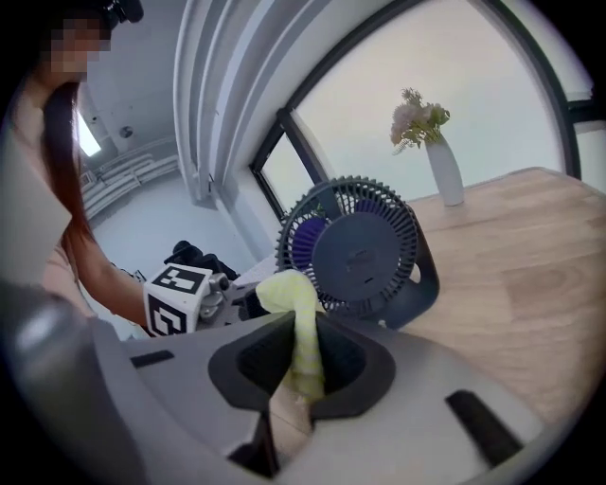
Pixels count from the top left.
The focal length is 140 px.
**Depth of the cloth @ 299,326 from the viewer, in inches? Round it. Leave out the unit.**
4

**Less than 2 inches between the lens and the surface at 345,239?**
no

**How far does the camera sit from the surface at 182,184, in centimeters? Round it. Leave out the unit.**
202

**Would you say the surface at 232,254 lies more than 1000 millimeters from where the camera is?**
yes

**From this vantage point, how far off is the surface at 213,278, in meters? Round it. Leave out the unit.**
0.16

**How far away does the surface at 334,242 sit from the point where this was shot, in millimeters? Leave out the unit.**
113

